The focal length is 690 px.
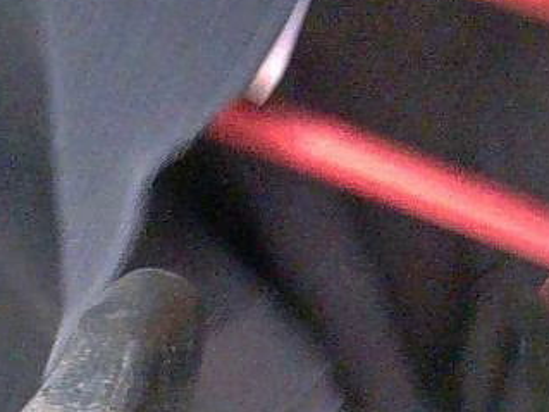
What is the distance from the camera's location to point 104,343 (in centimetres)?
6.8

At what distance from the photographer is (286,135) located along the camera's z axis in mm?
119

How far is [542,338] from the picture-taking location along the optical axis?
0.08 m

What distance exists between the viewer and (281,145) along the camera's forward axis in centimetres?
12.0
